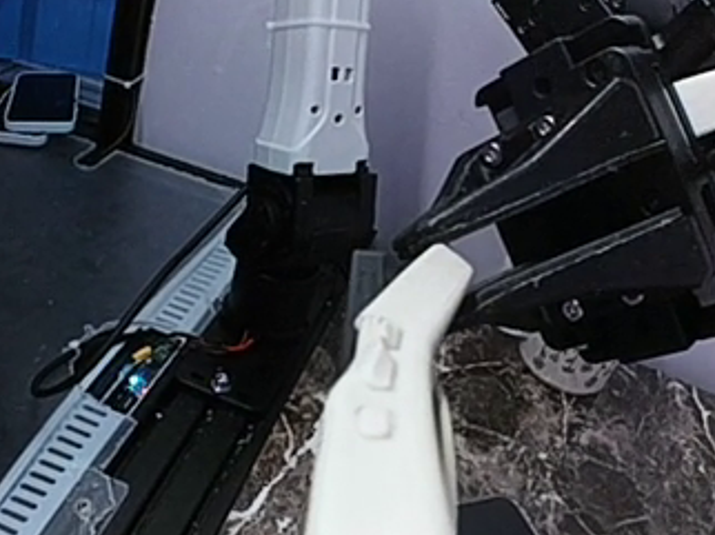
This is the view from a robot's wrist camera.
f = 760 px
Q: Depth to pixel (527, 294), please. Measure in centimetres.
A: Looks like 18.0 cm.
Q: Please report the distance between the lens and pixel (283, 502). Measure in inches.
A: It's about 17.8 in away.
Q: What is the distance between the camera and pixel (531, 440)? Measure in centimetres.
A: Roughly 56.5 cm from the viewpoint.
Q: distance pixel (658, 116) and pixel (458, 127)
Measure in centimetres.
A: I'd say 51.1 cm.
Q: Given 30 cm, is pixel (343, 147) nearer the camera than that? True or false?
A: False
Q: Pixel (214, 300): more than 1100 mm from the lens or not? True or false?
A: False
